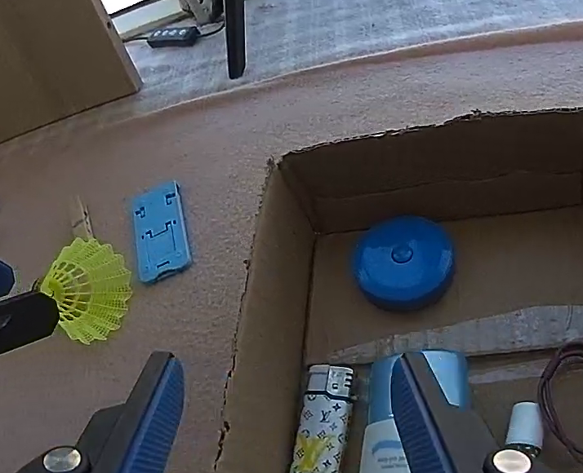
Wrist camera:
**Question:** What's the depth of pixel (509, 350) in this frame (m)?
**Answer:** Somewhere near 0.205 metres.

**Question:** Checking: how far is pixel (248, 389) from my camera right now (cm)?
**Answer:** The depth is 18.9 centimetres.

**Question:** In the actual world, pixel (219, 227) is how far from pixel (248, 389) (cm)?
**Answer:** Roughly 14.6 centimetres.

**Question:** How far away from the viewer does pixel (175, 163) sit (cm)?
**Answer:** 37.1 centimetres, roughly.

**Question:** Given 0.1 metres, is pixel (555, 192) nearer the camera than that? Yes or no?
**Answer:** no

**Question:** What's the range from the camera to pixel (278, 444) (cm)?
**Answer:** That's 20.2 centimetres.

